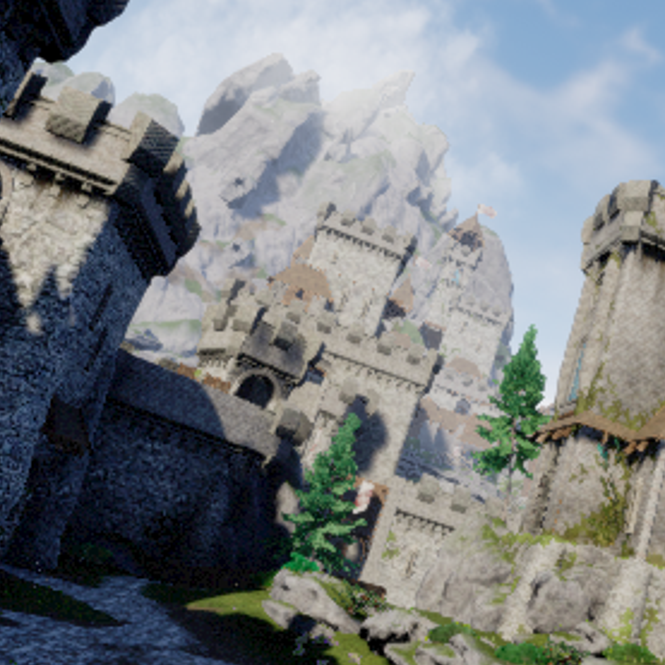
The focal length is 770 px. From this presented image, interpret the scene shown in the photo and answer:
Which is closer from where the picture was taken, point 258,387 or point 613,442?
point 613,442

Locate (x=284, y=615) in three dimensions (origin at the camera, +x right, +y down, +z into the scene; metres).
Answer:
(-1.69, 12.13, 34.63)

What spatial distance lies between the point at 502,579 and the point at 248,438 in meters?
18.0

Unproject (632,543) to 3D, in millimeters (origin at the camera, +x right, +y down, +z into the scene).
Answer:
(14176, 9945, 34419)

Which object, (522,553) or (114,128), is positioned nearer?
(114,128)

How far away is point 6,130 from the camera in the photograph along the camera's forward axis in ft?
101

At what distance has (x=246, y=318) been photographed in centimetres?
5335

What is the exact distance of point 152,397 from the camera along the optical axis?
46.0m

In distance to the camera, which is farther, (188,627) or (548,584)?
(548,584)

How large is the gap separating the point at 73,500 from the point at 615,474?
2550cm

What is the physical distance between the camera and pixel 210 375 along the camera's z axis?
52.1 m

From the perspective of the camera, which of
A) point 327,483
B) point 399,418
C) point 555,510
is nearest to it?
point 555,510

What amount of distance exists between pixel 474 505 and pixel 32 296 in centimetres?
4521

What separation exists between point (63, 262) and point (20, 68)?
1088 centimetres

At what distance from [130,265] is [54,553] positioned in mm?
13057

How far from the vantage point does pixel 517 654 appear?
27.7 meters

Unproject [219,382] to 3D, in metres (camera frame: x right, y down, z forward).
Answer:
(-6.72, 3.16, 52.33)

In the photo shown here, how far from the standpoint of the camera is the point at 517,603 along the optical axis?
34705 millimetres

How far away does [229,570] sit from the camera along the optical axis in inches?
1746

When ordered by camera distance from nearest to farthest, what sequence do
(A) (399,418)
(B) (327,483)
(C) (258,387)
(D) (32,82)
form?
(D) (32,82)
(B) (327,483)
(C) (258,387)
(A) (399,418)

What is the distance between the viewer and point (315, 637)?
105 ft

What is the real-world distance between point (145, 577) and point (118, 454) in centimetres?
670

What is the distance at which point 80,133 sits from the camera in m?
30.5
